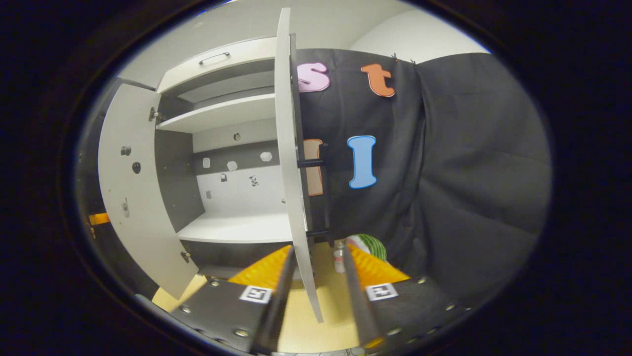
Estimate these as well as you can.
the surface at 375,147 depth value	29.5 inches
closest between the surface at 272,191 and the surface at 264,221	the surface at 264,221
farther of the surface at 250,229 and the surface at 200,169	the surface at 200,169
